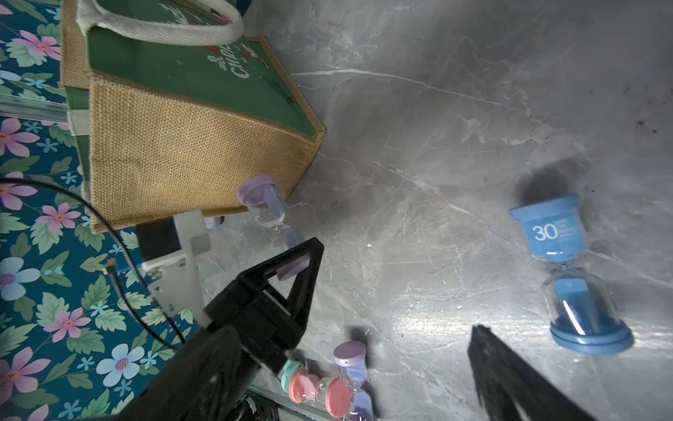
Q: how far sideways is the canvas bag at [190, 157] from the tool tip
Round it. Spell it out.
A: Left eighteen centimetres.
